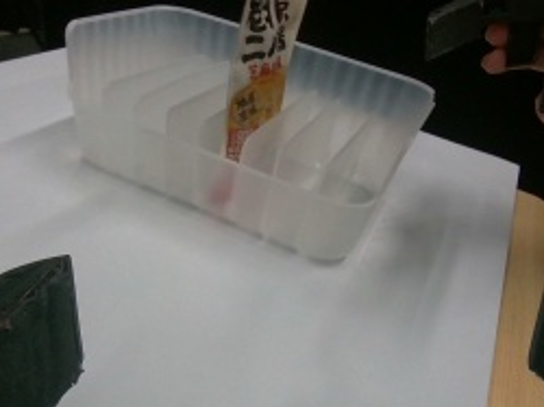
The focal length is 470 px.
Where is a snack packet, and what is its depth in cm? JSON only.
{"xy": [260, 70], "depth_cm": 30.0}
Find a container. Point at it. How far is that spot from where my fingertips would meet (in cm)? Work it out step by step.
Where the fingertips would meet: at (301, 293), depth ≈ 11.4 cm
Container: at (301, 190), depth ≈ 27.4 cm
Ahead = object depth − fingertip depth = 27.4 − 11.4 = 16.0 cm
Right of the fingertips ≈ 1.3 cm
Down from the fingertips ≈ -4.9 cm
Total distance = √(ahead² + right² + down²) = √(16.0² + 1.3² + (-4.9)²) = 16.8 cm
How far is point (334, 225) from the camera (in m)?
0.28
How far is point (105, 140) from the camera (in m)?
0.32
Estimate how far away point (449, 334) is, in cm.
28.0
